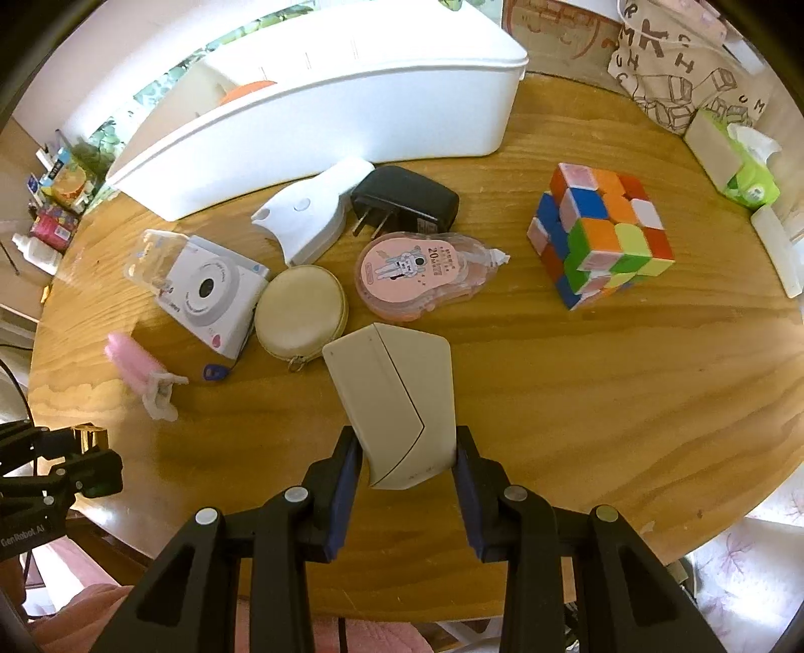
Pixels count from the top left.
The object referred to as the beige case near (397, 397) is roughly 5.8 centimetres long.
Width-wise, the beige case near (397, 397) comes in at 3.9 centimetres.
The black plug near (402, 206) lies at a distance from the colour cube near (598, 241) of about 10.0 centimetres.
Comparing how far the beige case near (397, 397) and the black plug near (402, 206) are from the camera, the farther is the black plug.
The distance of the round beige pouch near (300, 312) from the pink tape dispenser near (417, 277) is about 6.3 centimetres.
The distance from the camera to the long white bin near (322, 126) is 14.5 centimetres.
